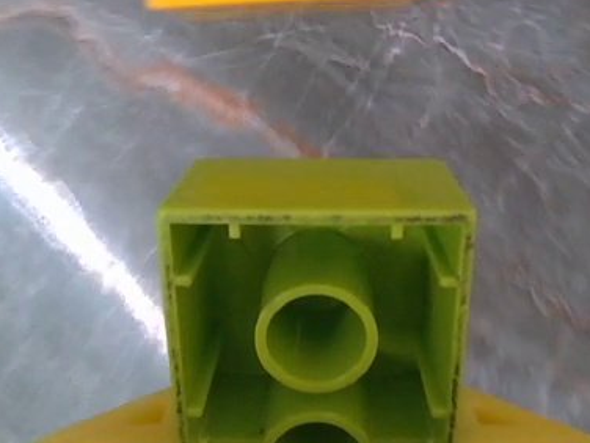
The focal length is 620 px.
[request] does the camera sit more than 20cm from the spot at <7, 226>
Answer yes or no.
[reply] No.
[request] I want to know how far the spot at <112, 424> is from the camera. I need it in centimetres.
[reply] The spot at <112, 424> sits about 8.0cm away.
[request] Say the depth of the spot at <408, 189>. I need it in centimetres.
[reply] The camera is 6.7cm from the spot at <408, 189>.
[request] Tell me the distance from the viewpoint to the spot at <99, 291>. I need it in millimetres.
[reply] Somewhere near 124mm.
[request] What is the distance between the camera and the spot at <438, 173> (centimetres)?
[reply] Its depth is about 7.2cm.
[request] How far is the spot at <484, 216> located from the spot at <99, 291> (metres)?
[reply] Best guess: 0.078m.
